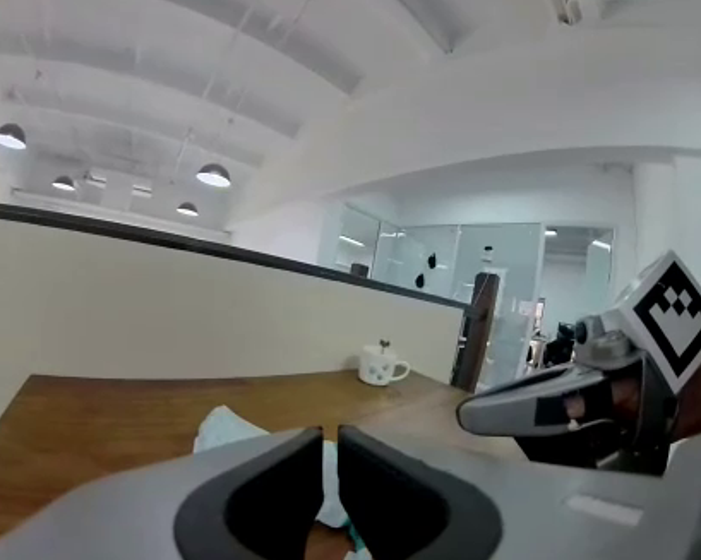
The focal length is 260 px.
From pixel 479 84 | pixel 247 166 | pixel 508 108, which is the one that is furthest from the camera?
pixel 247 166

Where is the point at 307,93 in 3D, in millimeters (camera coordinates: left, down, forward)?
(588, -2744, 3346)

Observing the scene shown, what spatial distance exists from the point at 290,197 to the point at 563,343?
5219 mm

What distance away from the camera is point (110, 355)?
0.336 metres

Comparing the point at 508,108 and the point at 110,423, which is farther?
the point at 508,108

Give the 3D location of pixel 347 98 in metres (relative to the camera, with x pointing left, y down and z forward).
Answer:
(0.024, -2.648, 3.389)

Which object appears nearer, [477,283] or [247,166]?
[477,283]

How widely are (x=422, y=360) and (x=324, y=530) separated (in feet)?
2.985

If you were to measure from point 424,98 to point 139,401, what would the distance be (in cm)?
317.6

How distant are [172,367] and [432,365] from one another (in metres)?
1.008

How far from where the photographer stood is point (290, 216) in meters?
4.228

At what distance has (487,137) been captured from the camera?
189.5 centimetres

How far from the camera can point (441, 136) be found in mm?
2236

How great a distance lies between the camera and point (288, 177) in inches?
166.21

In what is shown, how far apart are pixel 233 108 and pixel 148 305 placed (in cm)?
429.6

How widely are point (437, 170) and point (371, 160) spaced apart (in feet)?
2.932

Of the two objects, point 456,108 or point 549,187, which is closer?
point 456,108

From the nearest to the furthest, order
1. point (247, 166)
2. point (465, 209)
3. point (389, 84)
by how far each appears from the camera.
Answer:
point (389, 84) → point (465, 209) → point (247, 166)

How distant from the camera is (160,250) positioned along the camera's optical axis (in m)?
0.396

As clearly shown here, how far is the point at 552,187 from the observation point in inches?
117.41

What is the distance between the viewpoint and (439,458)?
6.8 cm

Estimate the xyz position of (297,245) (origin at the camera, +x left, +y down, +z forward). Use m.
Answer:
(0.842, -0.555, 4.057)

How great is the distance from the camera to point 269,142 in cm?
422.3
